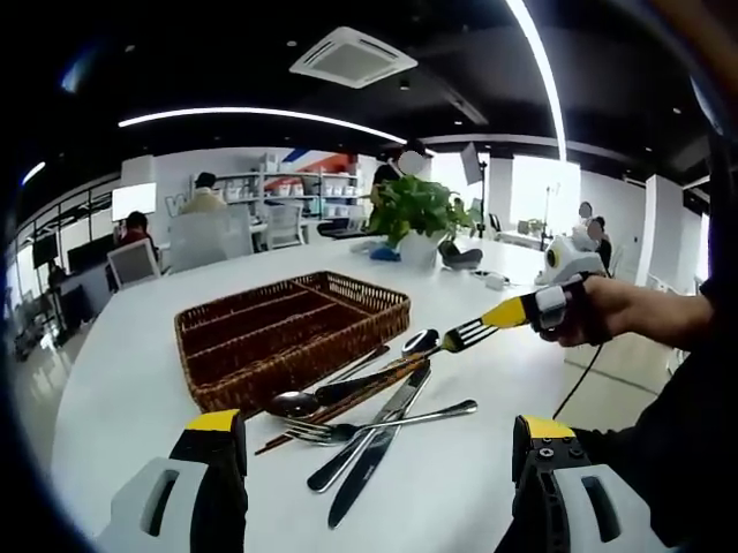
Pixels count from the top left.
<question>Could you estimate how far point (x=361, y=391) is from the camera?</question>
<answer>The depth is 10 in.</answer>
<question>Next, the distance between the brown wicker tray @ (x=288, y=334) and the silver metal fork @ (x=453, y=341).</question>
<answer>Somewhere around 9 in.</answer>
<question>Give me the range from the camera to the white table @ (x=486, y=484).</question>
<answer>I'd estimate 6 in.</answer>
